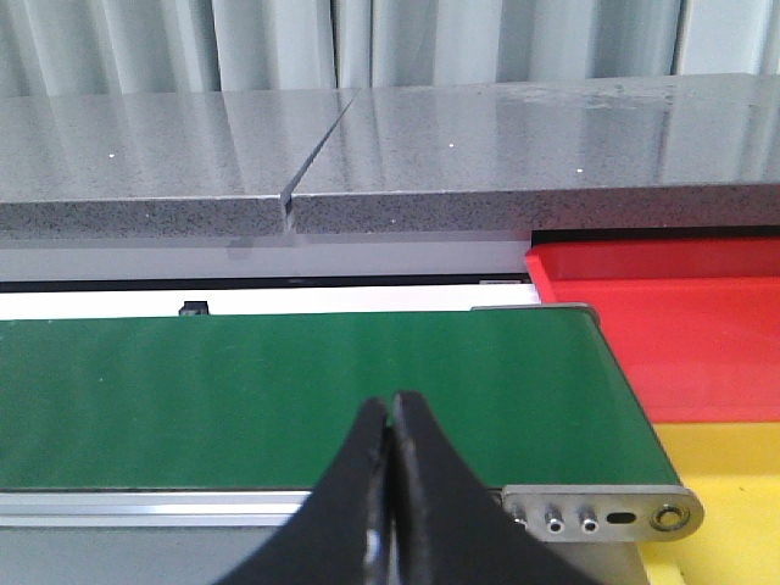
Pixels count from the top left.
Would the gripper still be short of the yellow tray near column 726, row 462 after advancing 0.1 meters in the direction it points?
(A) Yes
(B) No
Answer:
A
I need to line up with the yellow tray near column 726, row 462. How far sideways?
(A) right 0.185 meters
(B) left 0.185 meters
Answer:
A
